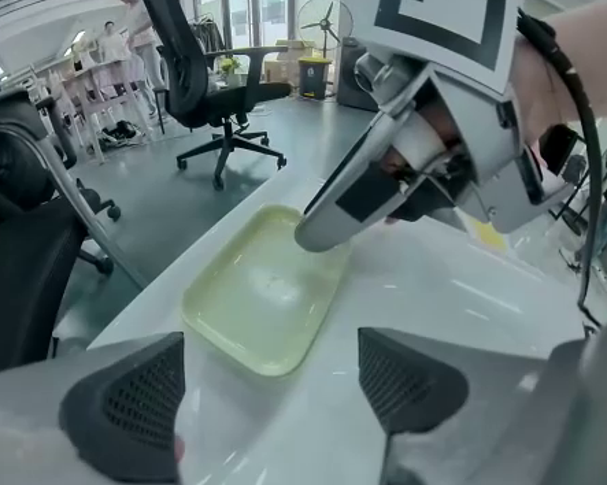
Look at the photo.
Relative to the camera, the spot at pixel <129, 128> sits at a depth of 54.2 inches.
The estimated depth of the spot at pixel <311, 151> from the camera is 51.8 inches.
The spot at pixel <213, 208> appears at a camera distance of 34.3 inches.
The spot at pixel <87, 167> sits 41.1 inches from the camera.
